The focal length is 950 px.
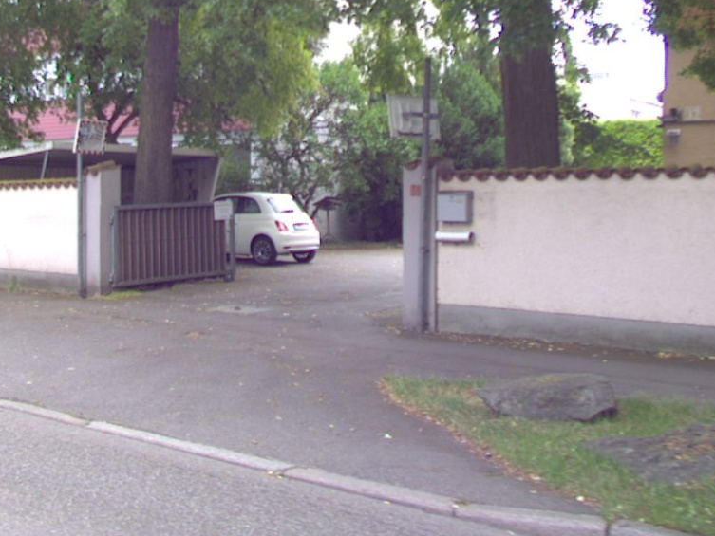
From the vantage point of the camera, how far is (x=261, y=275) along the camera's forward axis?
17277 millimetres

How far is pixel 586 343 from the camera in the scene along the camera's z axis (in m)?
9.88

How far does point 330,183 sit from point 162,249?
1170 centimetres

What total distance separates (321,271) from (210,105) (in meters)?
4.14

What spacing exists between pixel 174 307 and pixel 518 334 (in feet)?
15.6

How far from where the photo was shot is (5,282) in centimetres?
1519

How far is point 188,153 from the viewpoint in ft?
58.5

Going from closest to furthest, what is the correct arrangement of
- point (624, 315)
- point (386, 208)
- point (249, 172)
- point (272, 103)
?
point (624, 315) < point (272, 103) < point (249, 172) < point (386, 208)

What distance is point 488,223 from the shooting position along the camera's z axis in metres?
10.4

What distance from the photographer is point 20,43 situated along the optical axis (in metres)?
18.2

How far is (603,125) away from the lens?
37.3 ft

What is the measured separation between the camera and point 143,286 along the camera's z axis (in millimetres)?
14515

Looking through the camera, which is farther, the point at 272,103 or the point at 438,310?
the point at 272,103

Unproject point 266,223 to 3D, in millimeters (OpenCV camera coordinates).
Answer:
(-1914, -906, 19631)

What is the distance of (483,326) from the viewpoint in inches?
412

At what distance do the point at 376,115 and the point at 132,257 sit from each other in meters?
12.6

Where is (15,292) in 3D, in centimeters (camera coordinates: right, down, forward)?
(-550, 41, 1481)

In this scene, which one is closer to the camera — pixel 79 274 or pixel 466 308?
pixel 466 308

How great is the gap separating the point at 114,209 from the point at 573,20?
8099mm

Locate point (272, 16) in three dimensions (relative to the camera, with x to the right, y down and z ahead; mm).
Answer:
(-888, -2525, 9581)

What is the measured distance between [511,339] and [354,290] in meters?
5.20

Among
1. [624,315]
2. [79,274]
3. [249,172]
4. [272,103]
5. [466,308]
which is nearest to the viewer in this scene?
[624,315]

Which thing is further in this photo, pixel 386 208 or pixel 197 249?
pixel 386 208
